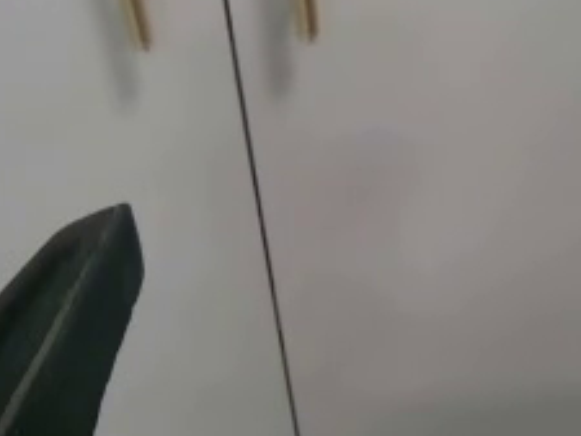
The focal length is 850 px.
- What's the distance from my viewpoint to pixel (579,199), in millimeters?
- 505 millimeters
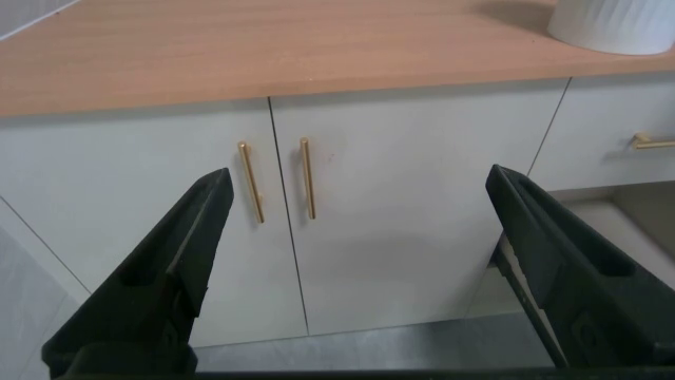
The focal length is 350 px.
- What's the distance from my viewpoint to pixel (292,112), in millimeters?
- 423 millimeters
